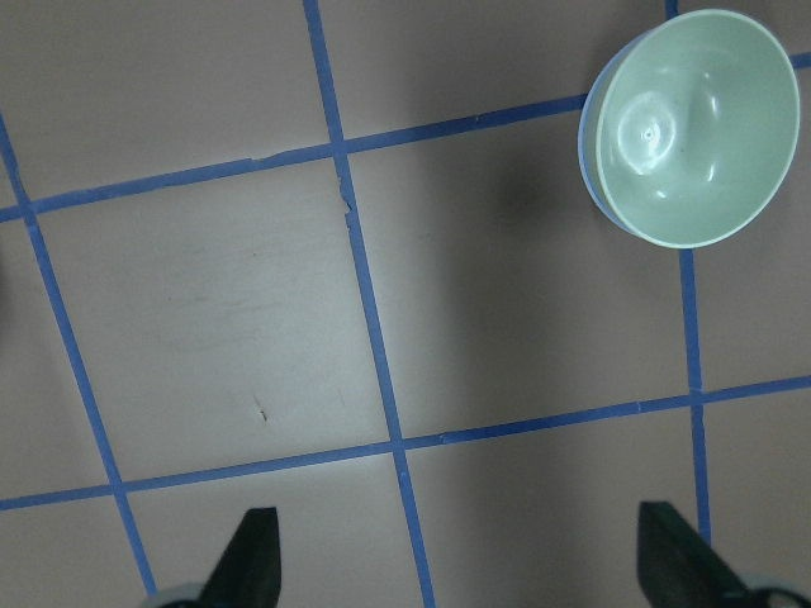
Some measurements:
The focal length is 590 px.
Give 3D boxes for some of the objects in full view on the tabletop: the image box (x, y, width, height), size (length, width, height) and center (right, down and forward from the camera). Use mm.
light green bowl: [578, 10, 222, 238]; [132, 132, 82]; [173, -108, 375] mm

